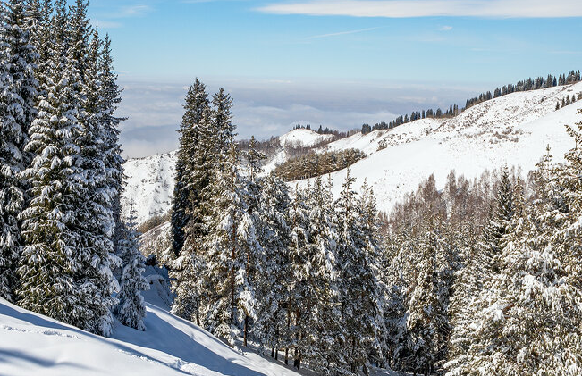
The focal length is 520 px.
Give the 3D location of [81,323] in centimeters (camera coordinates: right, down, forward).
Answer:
(-930, 604, 2241)

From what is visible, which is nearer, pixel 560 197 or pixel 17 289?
pixel 560 197

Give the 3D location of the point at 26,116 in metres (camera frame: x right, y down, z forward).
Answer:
(-13.13, -3.53, 25.04)

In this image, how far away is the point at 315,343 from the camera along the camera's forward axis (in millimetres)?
30785

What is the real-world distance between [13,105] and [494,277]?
21878 mm

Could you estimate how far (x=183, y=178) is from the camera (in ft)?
153

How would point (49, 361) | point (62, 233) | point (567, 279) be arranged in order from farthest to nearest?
point (62, 233)
point (567, 279)
point (49, 361)

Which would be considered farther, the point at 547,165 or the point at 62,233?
the point at 62,233

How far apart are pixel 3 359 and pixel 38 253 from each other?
13.1 metres

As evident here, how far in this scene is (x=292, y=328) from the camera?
32201 millimetres

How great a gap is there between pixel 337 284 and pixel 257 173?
8488mm

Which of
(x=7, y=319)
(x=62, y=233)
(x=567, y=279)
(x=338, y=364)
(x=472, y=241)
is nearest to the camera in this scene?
(x=7, y=319)

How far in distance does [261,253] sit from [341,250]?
496 cm

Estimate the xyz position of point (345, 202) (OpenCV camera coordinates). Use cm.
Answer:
(345, 94, 3340)

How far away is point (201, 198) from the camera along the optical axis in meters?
39.4

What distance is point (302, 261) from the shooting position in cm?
3140

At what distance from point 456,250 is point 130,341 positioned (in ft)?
108

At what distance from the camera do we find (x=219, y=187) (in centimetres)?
3230

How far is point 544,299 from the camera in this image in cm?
1574

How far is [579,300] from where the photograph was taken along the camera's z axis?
1618 cm

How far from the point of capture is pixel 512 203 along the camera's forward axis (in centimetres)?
4266

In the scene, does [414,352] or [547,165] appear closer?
[547,165]

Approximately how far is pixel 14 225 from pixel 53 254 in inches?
121
